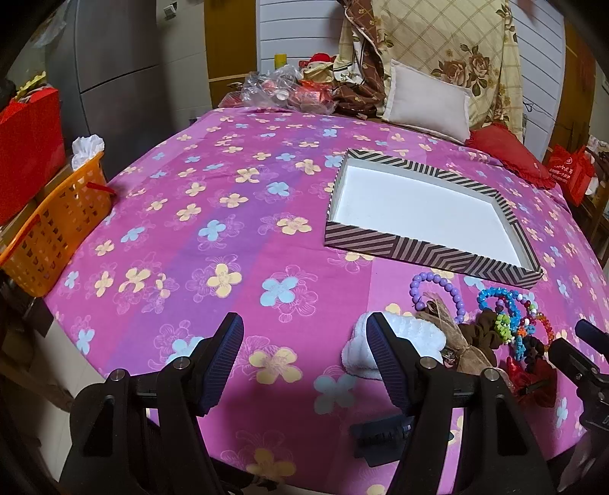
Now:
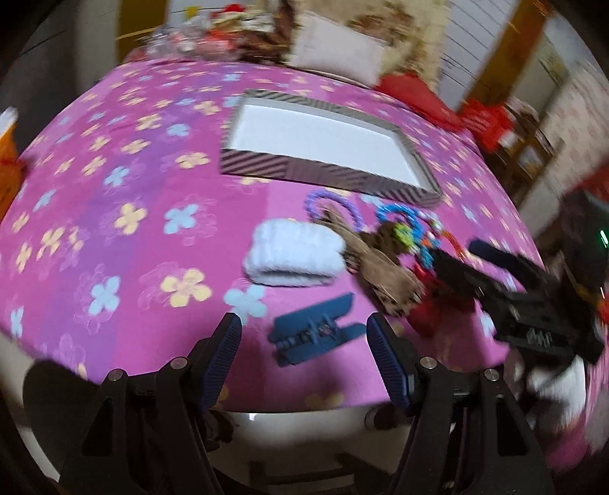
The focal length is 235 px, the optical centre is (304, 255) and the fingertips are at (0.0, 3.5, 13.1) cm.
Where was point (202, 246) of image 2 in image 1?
[298, 326]
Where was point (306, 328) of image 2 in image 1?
[392, 431]
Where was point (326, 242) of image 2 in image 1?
[429, 341]
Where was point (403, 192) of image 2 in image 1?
[505, 272]
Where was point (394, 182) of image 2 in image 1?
[497, 263]
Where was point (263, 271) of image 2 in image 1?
[360, 368]
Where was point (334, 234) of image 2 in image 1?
[437, 332]
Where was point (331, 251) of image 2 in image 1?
[433, 350]
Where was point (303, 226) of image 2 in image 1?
[407, 322]
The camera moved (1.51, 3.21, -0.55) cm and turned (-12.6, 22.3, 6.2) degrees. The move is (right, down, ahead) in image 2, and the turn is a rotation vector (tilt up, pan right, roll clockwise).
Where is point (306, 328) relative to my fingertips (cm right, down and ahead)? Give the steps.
In image 1: (392, 431)
Lens distortion: too large to triangulate
Depth by eye: about 14.9 cm
Right of the camera = (x - centre x) * depth / focal length = (306 - 304) * 14.9 / 235 = 0.1 cm
Down from the camera = (y - centre y) * depth / focal length = (328 - 255) * 14.9 / 235 = 4.6 cm
From the fingertips = (right, down, depth) - fingertips = (0.1, 4.6, 14.9) - (0.0, 3.5, 13.1) = (0.1, 1.1, 1.8) cm
Would closing now pinch that exact spot? maybe
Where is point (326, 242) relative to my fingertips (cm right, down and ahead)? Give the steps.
In image 1: (429, 341)
Lens distortion: too large to triangulate
Depth by eye: about 20.0 cm
Right of the camera = (x - centre x) * depth / focal length = (326 - 304) * 20.0 / 235 = 1.9 cm
Down from the camera = (y - centre y) * depth / focal length = (242 - 255) * 20.0 / 235 = -1.1 cm
From the fingertips = (right, down, depth) - fingertips = (1.9, -1.1, 20.0) - (0.0, 3.5, 13.1) = (1.9, -4.6, 6.9) cm
Would closing now pinch that exact spot? no
